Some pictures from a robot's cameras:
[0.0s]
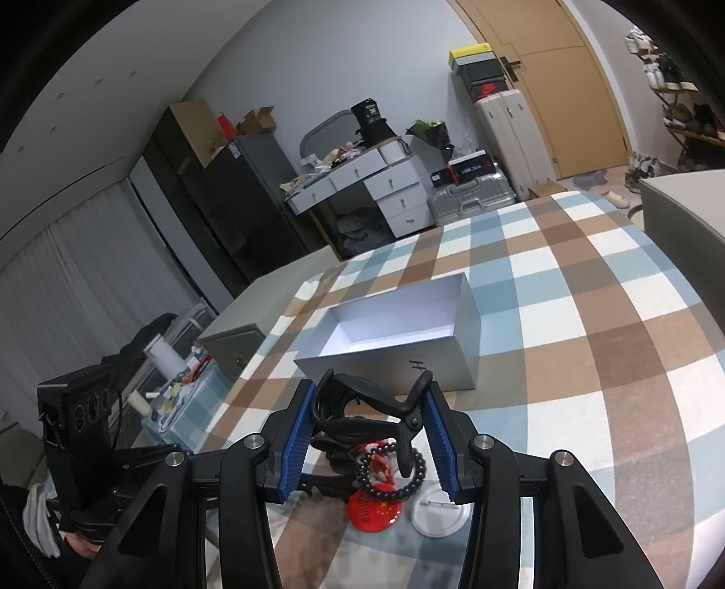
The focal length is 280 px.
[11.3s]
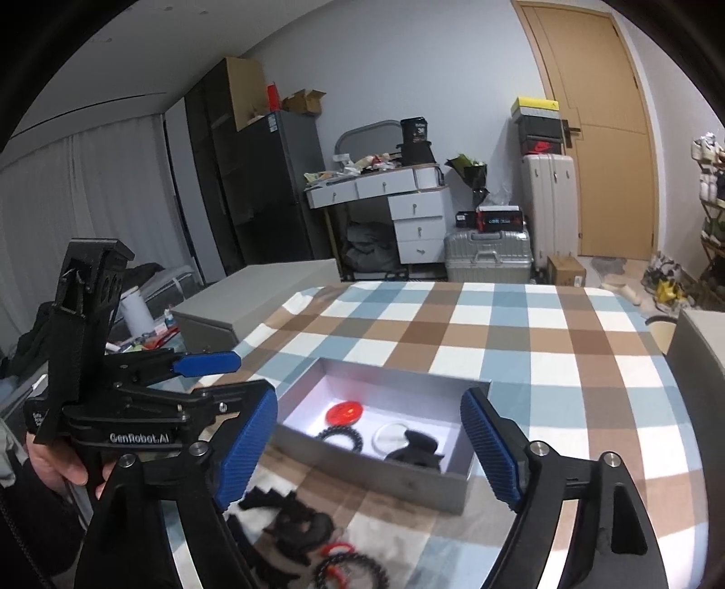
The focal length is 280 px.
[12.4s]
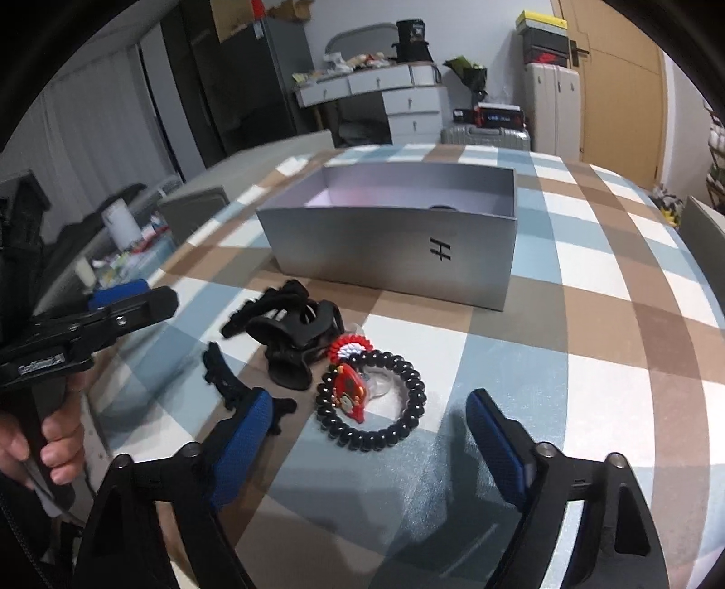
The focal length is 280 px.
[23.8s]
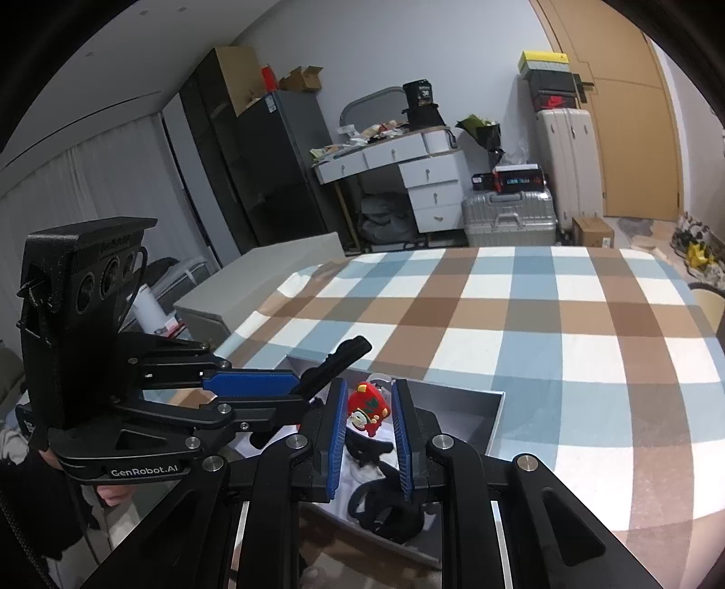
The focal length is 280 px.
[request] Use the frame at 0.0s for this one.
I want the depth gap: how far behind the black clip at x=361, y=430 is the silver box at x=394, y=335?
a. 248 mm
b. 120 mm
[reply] a
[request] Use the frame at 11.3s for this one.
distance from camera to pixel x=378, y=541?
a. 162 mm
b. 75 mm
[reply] a
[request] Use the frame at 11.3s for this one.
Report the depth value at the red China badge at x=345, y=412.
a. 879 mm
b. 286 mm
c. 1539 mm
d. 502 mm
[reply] b
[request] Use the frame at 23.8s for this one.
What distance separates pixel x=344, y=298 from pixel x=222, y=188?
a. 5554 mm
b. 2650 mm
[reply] b
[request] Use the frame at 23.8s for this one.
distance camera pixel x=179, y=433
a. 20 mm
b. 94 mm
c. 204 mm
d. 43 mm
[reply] b
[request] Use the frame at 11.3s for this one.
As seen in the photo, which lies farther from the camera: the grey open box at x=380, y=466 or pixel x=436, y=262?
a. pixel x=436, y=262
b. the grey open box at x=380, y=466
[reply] a
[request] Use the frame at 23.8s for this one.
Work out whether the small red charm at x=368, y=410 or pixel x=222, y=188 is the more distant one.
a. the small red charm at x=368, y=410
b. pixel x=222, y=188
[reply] b
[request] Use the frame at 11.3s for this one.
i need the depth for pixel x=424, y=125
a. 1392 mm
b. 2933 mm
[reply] a
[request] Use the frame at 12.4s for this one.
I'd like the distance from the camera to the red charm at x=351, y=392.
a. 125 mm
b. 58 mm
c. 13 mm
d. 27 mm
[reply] a
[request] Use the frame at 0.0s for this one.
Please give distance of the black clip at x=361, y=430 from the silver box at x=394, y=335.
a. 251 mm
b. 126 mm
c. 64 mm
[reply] a
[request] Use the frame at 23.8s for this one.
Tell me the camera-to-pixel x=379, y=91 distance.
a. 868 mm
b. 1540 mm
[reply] b
